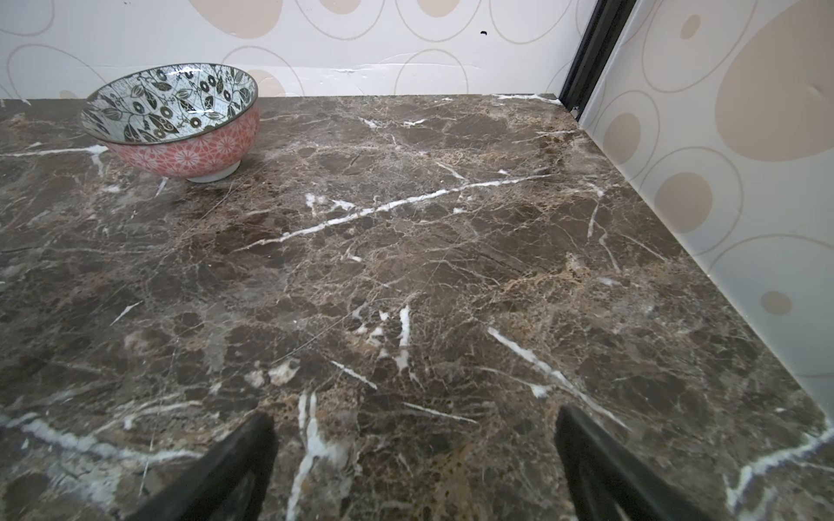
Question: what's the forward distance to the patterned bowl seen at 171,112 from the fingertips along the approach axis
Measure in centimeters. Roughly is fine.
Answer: Looks like 22 cm.

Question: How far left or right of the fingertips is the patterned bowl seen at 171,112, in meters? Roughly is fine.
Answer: Best guess: 0.22 m to the left.

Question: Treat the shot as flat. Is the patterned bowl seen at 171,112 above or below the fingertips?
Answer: In the shot, the patterned bowl seen at 171,112 is above the fingertips.

